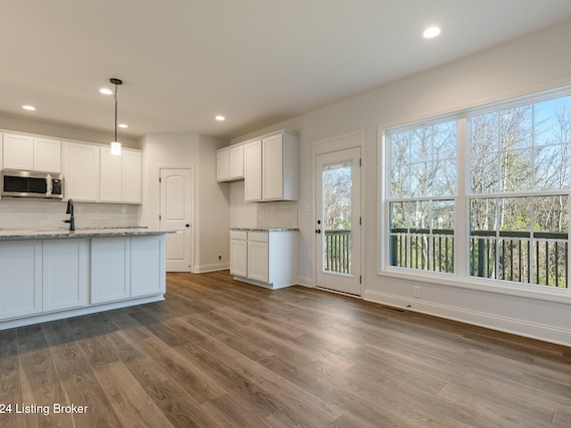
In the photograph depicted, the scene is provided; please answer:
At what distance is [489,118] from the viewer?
304 centimetres

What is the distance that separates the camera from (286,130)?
481cm

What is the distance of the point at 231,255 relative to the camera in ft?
17.6

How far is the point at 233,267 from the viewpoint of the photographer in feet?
17.4

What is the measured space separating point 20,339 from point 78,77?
9.34 ft

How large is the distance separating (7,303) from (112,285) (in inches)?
35.6

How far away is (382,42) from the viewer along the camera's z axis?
2.86 m

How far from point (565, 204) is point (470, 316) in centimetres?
134

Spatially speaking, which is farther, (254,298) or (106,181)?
(106,181)

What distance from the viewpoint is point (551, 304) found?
101 inches

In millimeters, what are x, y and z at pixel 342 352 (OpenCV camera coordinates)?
(462, 1114, 2442)

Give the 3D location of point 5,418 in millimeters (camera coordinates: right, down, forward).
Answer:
(-1506, 1103, 1701)

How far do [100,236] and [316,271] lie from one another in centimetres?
288

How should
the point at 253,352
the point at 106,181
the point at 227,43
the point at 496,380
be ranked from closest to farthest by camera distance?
1. the point at 496,380
2. the point at 253,352
3. the point at 227,43
4. the point at 106,181

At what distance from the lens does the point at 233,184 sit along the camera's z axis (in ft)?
21.1

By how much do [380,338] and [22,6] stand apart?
157 inches

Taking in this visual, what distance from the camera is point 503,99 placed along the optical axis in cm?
284

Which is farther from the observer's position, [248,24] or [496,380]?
[248,24]

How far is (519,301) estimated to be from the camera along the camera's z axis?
2.75 meters

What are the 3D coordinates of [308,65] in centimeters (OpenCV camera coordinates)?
(26, -163, 335)

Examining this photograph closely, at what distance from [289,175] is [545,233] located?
10.7 ft

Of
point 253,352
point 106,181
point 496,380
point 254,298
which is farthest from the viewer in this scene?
point 106,181
